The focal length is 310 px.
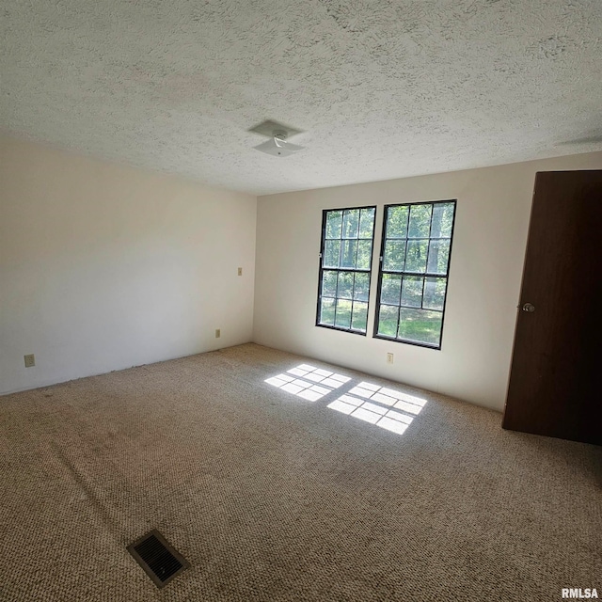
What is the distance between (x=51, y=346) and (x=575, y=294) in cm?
460

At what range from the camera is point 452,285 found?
123 inches

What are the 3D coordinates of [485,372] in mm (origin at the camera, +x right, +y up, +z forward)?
(1788, -687, 3004)

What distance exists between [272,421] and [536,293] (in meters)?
2.37

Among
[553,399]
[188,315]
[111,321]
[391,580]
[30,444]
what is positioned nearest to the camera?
[391,580]

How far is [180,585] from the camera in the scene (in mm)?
1273

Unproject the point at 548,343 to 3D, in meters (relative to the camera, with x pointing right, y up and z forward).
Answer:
(1.97, -0.34, 2.47)

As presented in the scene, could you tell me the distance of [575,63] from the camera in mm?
1378

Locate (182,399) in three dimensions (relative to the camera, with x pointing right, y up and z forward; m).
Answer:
(-1.11, -0.92, 2.91)

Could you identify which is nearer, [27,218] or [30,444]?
[30,444]

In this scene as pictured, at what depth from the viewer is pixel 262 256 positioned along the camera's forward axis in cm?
472

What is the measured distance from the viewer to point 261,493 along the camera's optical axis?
5.90ft

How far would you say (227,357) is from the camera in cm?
416

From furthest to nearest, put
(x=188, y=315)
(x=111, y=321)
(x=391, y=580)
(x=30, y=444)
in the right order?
1. (x=188, y=315)
2. (x=111, y=321)
3. (x=30, y=444)
4. (x=391, y=580)

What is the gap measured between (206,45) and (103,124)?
1348mm

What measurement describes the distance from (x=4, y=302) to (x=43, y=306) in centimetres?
28

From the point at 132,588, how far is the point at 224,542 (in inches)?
15.3

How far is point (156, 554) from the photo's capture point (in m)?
1.40

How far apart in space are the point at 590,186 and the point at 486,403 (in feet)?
6.55

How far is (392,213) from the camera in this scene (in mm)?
3504

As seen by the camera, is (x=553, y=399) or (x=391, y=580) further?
(x=553, y=399)

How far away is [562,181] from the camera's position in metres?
2.33

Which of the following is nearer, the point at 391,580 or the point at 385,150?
the point at 391,580
